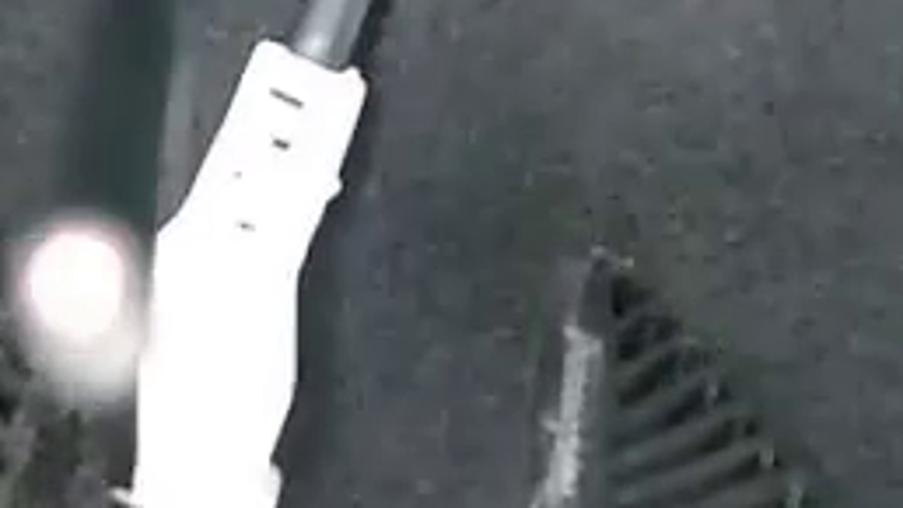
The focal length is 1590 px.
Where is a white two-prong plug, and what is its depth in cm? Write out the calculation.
Pixel: (218, 366)
Edges: (149, 344), (296, 376)
Apparent span = √((296 - 149)² + (376 - 344)²) = 150 px
Real span ≈ 1.3 cm
Distance = focal length × real span / apparent span = 1590 × 1.3 / 150 = 13.8 cm
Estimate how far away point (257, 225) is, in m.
0.13
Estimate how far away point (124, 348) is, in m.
0.13
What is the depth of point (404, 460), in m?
0.14
